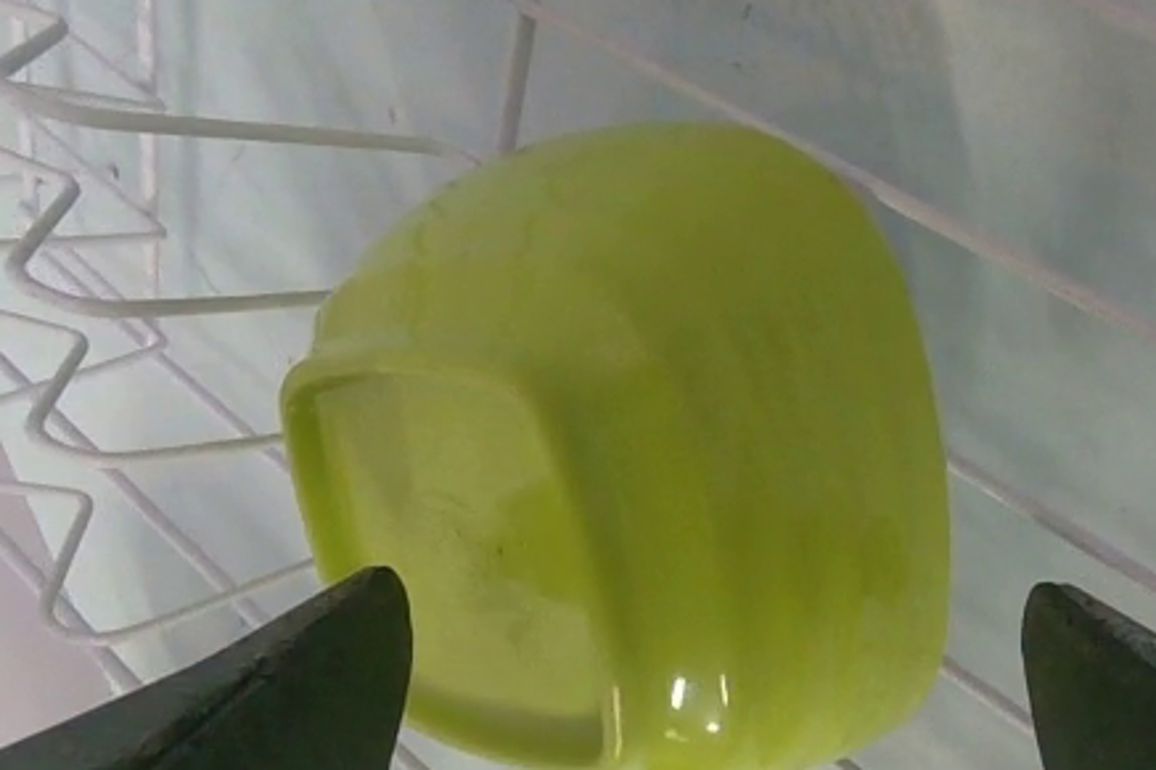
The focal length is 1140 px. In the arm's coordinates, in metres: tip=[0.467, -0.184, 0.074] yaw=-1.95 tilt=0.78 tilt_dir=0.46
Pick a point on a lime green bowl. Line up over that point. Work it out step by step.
Lime green bowl: at (652, 443)
Spot straight below the gripper: (708, 607)
Error right in the image ≈ 0.004 m
Error up in the image ≈ 0.028 m
Image right, in the arm's axes = (cos(yaw), sin(yaw)) = (cos(-1.95), sin(-1.95)) = (-0.370, -0.929)
Image up, in the arm's axes = (-sin(yaw), cos(yaw)) = (0.929, -0.370)
Move = error right × image right + error up × image up = 0.004 × (-0.370, -0.929) + 0.028 × (0.929, -0.370) = (0.025, -0.014) m
Target = tip + move = (0.467, -0.184) + (0.025, -0.014) = (0.492, -0.198) m
Length of the move = √(0.025² + (-0.014)²) = 0.029 m
Already lined up (within 0.02 m)? 0.029 ≥ 0.02, so no
